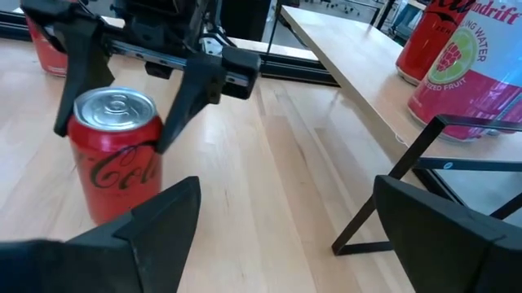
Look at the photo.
Consider two statements: the pink-labelled can @ 470,86 is to the right of the red cola can @ 115,126, and the pink-labelled can @ 470,86 is to the left of the red cola can @ 115,126. Which statement holds, the second claim or the first claim?

The first claim.

If the wrist camera were remounted upside down, on which side of the gripper would the pink-labelled can @ 470,86 show up in its photos, right or left?

Left.

If the red cola can @ 115,126 were pushed farther away from the gripper in the camera view, which side of the gripper would it end up on, right or left?

Left.

